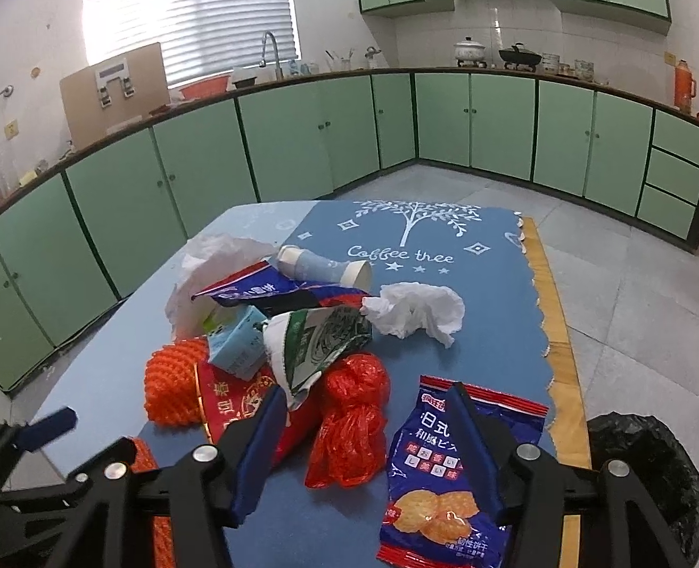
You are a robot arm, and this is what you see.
### Is the blue biscuit packet @ (451, 474) at less than 7.2 cm from the camera?
no

### depth check: the point at (441, 118) vs the white plastic bag @ (212, 261), which is farther
the point at (441, 118)

### What distance separates the small bottle @ (318, 266) from the camera? Roughly is fine.
~29 cm

### How much is the distance from the small bottle @ (318, 266) to the crumpled white tissue @ (414, 309)? Roughly is fine.
~9 cm

### Does the gap between the lens and the red plastic bag @ (355, 421) exceed 10 cm?
yes

### Which has the larger distance to the camera, the crumpled white tissue @ (414, 309) or the green-white wrapper @ (313, 346)?
the crumpled white tissue

